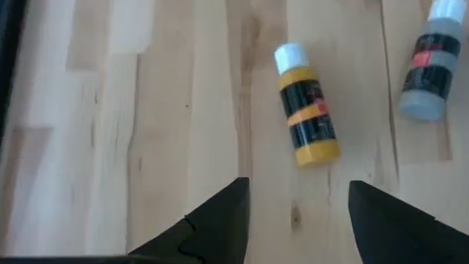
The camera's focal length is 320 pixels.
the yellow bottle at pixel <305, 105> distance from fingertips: 14.0 cm
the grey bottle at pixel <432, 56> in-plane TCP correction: right 11.2 cm, up 3.1 cm
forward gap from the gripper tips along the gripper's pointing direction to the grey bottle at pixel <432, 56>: 15.1 cm
